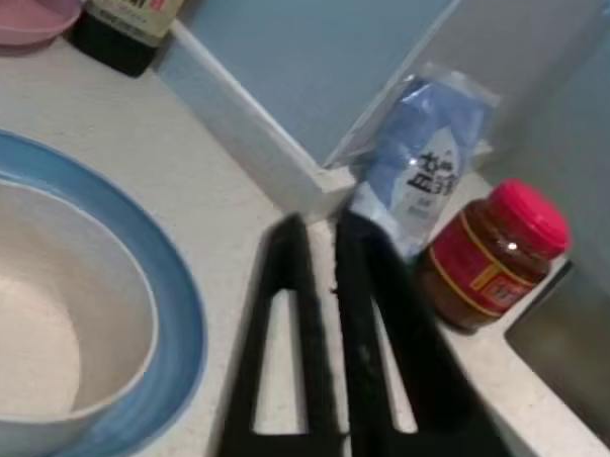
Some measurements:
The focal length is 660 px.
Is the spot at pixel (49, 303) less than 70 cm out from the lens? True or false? True
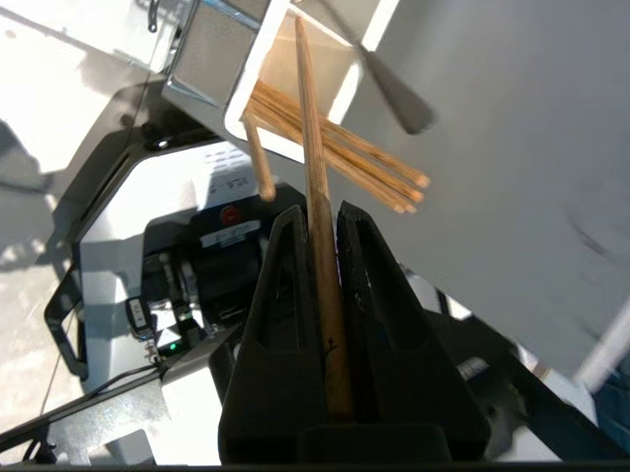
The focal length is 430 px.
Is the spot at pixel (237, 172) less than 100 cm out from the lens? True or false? True
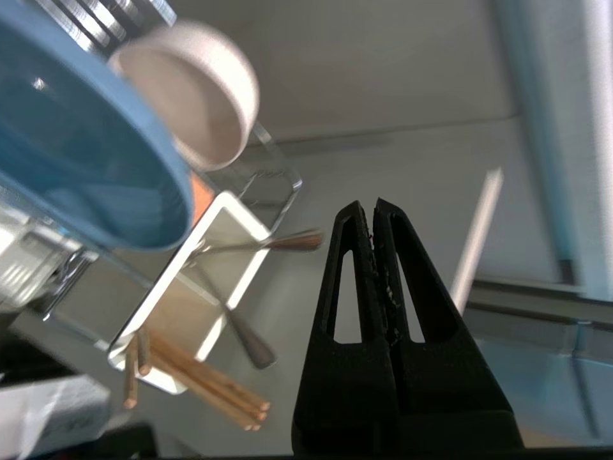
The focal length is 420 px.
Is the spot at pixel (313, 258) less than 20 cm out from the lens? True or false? False
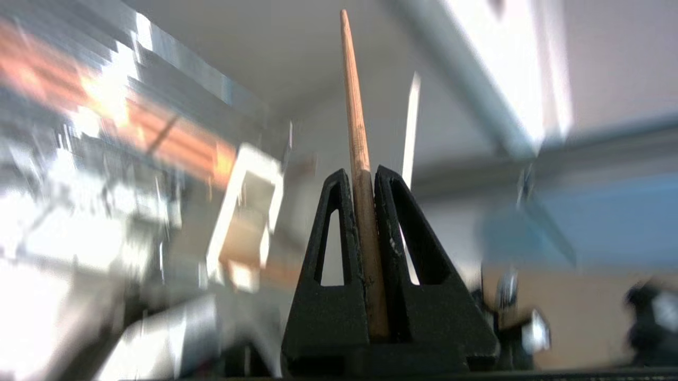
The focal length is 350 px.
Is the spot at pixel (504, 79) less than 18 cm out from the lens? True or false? False
